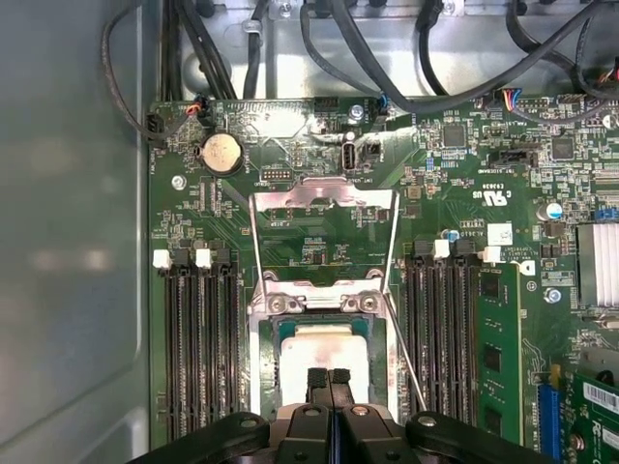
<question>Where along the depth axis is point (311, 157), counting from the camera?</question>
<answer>roughly 203 mm</answer>
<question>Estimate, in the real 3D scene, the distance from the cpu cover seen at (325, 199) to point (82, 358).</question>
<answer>roughly 128 mm</answer>
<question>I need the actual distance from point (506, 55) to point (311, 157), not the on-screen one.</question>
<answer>roughly 129 mm</answer>
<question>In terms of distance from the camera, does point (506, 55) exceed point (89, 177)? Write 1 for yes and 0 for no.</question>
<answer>1</answer>
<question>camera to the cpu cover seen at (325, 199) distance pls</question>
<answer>roughly 200 mm</answer>
